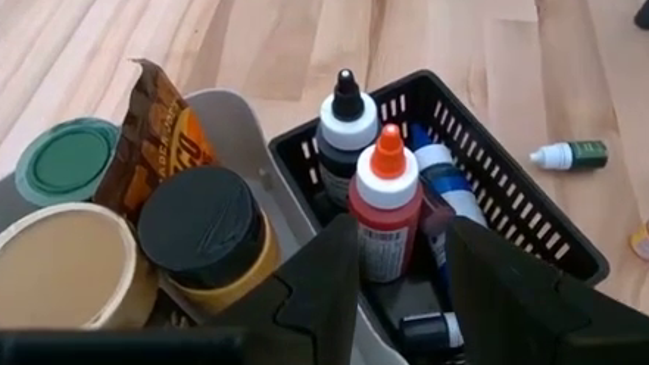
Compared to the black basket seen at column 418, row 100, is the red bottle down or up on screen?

down

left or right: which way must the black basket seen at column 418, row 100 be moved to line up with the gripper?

left

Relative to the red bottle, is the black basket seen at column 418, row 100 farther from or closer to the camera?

farther

